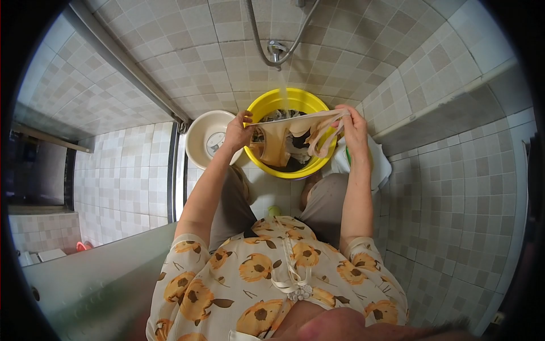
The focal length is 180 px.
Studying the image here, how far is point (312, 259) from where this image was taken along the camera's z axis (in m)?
0.30

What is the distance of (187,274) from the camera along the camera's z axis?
21.5cm

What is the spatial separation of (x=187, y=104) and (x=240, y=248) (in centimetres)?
75.3

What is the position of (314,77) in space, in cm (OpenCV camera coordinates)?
(15.2, -37.9, 57.7)

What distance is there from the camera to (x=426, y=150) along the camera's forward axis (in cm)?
67.0

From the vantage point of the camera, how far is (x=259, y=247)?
13.03 inches

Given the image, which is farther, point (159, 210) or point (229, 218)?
point (159, 210)

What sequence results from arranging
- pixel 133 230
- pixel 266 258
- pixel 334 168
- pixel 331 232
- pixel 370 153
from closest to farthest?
pixel 266 258 < pixel 331 232 < pixel 370 153 < pixel 334 168 < pixel 133 230

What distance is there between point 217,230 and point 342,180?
16.03 inches

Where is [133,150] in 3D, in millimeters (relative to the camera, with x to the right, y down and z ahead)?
(-949, -177, 878)

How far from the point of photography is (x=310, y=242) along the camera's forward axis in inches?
13.89

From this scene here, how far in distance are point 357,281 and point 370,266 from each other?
49 mm

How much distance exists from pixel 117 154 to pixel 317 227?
136.1 centimetres

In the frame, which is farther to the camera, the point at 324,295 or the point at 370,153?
the point at 370,153

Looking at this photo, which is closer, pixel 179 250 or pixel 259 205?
pixel 179 250

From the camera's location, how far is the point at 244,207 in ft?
1.78

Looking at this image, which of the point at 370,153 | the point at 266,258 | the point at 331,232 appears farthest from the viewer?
the point at 370,153

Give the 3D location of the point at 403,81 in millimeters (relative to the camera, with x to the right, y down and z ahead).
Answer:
(444, -331, 414)

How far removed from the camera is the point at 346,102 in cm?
74.7

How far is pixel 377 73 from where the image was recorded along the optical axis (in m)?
0.49

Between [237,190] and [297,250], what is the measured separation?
11.42 inches

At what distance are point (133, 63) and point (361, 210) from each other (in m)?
0.85

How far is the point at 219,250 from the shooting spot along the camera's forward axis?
0.33 metres
